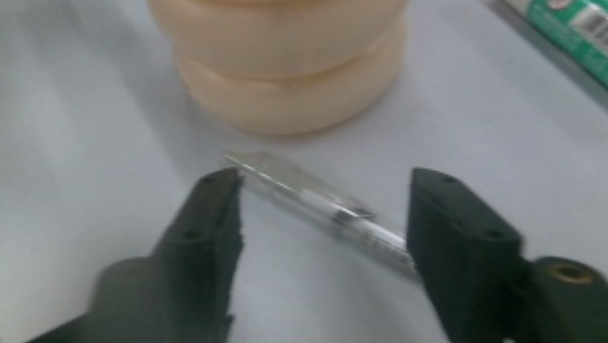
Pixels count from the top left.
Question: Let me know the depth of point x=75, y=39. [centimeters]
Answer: Roughly 23.1 cm

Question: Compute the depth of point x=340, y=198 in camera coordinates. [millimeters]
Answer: Roughly 162 mm

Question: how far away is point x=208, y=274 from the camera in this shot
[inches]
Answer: Roughly 2.8 in

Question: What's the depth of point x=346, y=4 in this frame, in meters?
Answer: Roughly 0.131 m

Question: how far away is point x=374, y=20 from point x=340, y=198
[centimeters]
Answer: Roughly 6.5 cm

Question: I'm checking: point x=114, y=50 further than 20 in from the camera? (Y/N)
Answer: N

